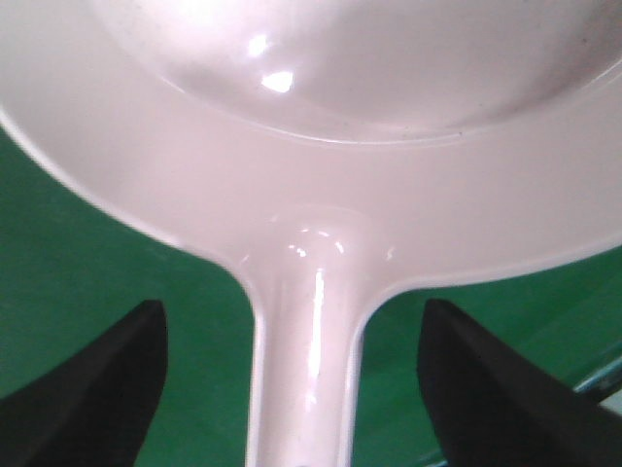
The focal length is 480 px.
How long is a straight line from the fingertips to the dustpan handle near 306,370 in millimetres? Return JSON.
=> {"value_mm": 15}
